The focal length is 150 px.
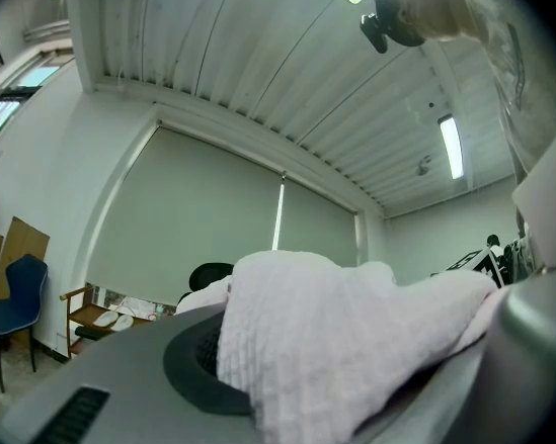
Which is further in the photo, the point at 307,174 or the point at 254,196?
the point at 307,174

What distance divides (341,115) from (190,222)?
2080mm

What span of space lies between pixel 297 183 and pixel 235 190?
102.0 centimetres

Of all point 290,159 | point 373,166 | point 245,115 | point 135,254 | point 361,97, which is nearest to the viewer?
point 135,254

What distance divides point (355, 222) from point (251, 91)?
2870 millimetres

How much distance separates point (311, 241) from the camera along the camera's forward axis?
215.3 centimetres

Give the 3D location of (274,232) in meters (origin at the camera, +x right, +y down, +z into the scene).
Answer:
(-0.036, 0.124, 1.863)

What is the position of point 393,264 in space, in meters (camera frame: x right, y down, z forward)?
(2.609, 0.937, 2.999)

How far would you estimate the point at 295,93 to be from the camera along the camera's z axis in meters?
1.391

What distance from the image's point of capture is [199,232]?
1.369m

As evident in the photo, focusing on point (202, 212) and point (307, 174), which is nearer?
point (202, 212)

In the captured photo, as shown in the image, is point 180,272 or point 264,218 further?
point 264,218

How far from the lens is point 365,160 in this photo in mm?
2178

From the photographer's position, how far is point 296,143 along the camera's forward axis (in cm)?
205.6

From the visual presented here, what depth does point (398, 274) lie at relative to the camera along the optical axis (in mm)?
2834

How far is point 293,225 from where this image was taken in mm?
2046

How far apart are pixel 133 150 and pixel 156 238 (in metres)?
0.945

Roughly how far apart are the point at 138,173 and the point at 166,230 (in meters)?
0.681

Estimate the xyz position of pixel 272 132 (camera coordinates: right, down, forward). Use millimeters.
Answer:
(-50, -1197, 1891)

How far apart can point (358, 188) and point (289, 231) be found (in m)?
1.798

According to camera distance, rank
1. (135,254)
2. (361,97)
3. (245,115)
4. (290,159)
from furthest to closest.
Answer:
(290,159)
(245,115)
(361,97)
(135,254)

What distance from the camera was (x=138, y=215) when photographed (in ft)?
3.521

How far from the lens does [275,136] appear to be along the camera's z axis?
1911 mm
